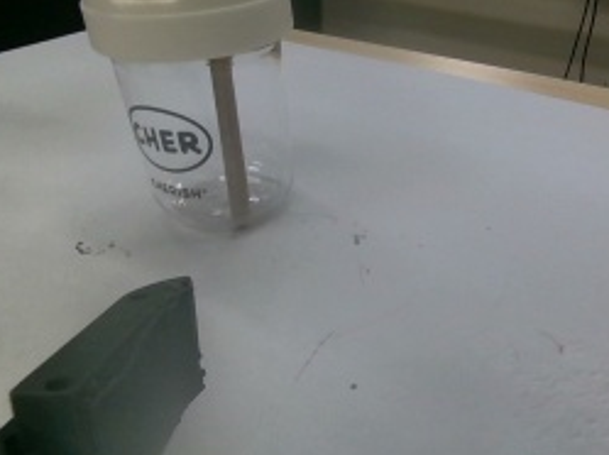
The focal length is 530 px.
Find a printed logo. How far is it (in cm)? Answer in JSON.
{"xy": [174, 140], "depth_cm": 22.0}
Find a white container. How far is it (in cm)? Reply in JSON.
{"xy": [189, 30], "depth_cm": 18.9}
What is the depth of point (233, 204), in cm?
24.7
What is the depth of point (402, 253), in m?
0.24
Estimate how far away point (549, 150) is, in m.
0.32
